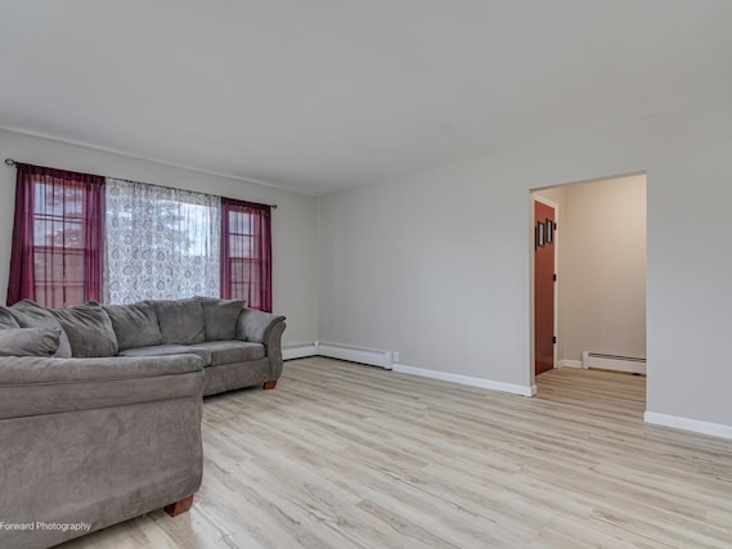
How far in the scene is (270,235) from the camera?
562cm

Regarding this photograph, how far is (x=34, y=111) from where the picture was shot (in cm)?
317

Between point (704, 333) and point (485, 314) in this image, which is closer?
point (704, 333)

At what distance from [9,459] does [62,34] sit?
2252 mm

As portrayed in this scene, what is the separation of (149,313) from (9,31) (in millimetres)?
2645

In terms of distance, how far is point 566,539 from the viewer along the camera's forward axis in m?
1.75

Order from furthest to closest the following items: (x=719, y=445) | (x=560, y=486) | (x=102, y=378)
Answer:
(x=719, y=445) → (x=560, y=486) → (x=102, y=378)

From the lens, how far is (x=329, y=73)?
266cm

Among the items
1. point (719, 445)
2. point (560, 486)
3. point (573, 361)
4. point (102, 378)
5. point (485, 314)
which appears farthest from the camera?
point (573, 361)

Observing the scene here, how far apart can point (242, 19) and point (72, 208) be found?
2971 millimetres

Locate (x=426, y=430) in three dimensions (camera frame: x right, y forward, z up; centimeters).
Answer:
(47, 307, -122)

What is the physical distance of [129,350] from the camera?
3731 millimetres

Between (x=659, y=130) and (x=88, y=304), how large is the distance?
539 centimetres

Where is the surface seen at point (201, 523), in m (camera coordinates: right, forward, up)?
(-0.78, 1.82, -1.18)

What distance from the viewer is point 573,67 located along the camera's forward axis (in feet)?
8.50

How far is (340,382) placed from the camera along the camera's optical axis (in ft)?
14.9

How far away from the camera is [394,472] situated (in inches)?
92.9

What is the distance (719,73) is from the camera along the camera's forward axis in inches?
106

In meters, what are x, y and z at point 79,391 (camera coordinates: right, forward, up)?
(-1.16, 1.55, -0.48)

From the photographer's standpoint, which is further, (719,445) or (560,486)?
(719,445)

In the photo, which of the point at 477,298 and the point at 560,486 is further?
the point at 477,298

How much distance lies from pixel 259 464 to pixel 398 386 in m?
2.20

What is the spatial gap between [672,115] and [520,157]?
124cm
